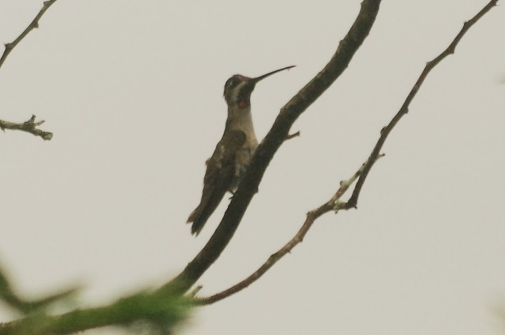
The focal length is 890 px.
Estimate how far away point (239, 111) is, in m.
0.529
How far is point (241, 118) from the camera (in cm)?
52.6
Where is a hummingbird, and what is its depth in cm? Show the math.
Location: (230, 148)
Edges: (197, 234), (253, 79)
Span in the image = √((253 − 197)² + (234 − 79)²) = 165 px
Actual span ≈ 9.4 cm
Depth = focal length × actual span / span in the image = 890 × 9.4 / 165 = 50.7 cm
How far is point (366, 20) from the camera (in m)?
0.383
